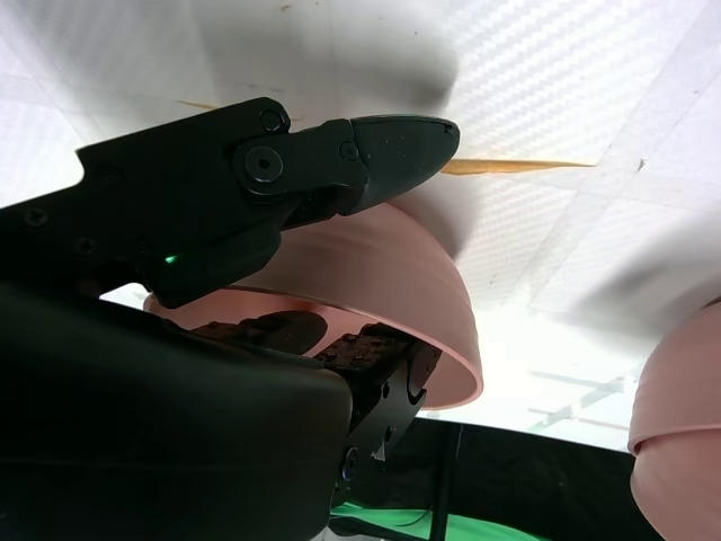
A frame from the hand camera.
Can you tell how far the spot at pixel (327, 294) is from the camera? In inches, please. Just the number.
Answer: 4.8
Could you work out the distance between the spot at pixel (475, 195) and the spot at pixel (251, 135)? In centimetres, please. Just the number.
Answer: 9.6
